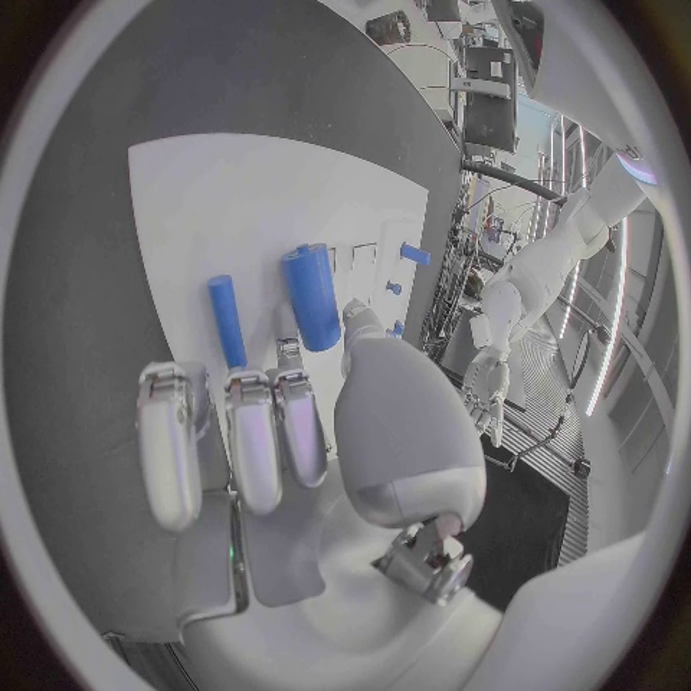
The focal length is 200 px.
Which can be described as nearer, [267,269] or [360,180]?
[267,269]

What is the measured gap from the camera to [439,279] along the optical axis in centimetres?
60.3

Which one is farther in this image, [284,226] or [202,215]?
[284,226]

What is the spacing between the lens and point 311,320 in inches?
5.04

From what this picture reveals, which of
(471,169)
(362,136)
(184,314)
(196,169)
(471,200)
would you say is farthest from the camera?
(471,200)

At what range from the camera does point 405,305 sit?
375 mm

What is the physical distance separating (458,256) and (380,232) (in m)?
0.59

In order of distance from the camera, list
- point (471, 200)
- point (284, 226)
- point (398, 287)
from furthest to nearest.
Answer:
1. point (471, 200)
2. point (398, 287)
3. point (284, 226)

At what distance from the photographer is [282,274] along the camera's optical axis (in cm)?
13.8

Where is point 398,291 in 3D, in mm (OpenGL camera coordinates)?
(80, 59, -256)

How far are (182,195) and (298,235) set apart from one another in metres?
0.08

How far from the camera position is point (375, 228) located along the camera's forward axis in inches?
8.06

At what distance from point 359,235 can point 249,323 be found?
0.13m

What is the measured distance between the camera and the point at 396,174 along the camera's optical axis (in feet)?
0.68

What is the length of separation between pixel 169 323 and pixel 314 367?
144mm

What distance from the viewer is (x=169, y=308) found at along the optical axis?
84 mm

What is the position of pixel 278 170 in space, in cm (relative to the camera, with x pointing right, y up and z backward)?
(-4.1, 9.3, -10.6)

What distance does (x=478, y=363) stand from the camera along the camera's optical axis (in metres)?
0.36

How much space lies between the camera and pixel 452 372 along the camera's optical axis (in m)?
0.73

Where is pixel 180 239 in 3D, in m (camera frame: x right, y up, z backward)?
(-0.086, 0.045, -0.078)

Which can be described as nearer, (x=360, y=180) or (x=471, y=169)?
(x=360, y=180)

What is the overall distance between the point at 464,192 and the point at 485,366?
506 mm

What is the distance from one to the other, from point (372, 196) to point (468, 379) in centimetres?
36.1
